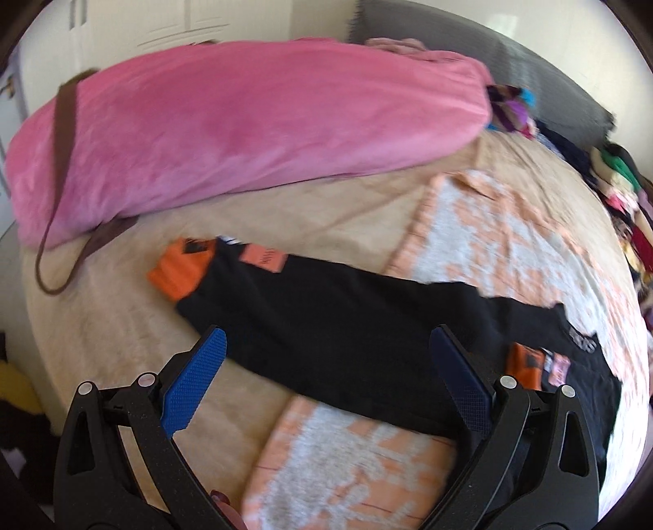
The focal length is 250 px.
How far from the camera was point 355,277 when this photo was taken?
24.6 centimetres

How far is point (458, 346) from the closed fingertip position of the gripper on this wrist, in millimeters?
69

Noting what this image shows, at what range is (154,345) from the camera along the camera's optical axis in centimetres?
18.4

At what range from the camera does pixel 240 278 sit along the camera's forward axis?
0.737ft

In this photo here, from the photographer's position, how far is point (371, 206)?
334 mm

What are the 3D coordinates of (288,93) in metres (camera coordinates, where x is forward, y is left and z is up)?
(0.254, 0.045, 0.203)

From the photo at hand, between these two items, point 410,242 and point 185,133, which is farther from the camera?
point 410,242

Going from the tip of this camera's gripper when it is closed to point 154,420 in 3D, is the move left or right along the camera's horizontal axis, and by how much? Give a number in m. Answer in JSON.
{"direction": "left", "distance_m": 0.048}

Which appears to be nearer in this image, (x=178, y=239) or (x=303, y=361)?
(x=303, y=361)

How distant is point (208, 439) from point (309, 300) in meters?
0.154

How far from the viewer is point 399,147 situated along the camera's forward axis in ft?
1.182

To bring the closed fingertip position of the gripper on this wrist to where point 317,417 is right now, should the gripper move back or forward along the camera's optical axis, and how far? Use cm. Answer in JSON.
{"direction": "forward", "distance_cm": 4.1}

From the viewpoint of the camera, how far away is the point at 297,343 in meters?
0.202

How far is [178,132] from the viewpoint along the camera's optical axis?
8.52 inches

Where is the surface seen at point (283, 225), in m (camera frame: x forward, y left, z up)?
(0.292, 0.050, 0.042)

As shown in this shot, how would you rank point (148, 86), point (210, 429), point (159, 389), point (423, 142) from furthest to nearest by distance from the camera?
1. point (423, 142)
2. point (148, 86)
3. point (210, 429)
4. point (159, 389)

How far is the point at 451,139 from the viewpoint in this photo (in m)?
0.439

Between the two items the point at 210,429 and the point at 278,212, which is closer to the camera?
the point at 210,429

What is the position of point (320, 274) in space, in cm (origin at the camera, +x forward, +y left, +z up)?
(24.7, 0.6, -1.4)

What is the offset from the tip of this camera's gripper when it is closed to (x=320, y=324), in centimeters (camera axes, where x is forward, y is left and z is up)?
(8.5, 0.5, -2.1)

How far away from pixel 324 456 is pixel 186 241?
9.63 inches

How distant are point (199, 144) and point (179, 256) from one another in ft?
0.411

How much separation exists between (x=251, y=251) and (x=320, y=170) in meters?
0.156

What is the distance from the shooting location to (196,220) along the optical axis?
11.14 inches

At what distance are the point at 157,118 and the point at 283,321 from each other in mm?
262

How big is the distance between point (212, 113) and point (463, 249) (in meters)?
0.355

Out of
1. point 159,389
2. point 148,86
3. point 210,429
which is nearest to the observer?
point 159,389
